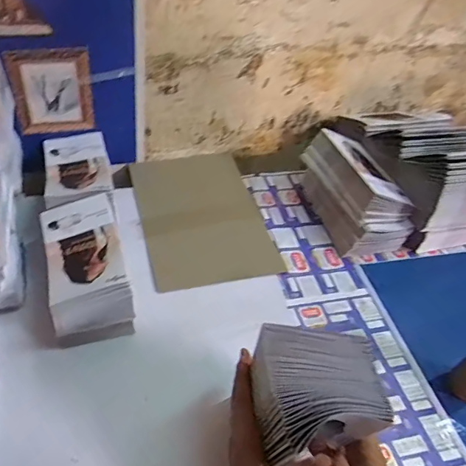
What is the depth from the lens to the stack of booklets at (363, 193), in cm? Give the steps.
Opposite edges: (306, 146), (398, 249)
Real span across the view ≈ 23.1 cm
Span in the image = √((398 - 306)² + (249 - 146)²) = 138 px
Focal length ≈ 430 px
Depth = focal length × real span / span in the image = 430 × 23.1 / 138 = 72.0 cm
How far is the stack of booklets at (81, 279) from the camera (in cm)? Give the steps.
Opposite edges: (69, 203), (99, 341)
Real span across the view ≈ 19.6 cm
Span in the image = √((99 - 69)² + (341 - 203)²) = 141 px
Depth = focal length × real span / span in the image = 430 × 19.6 / 141 = 59.8 cm
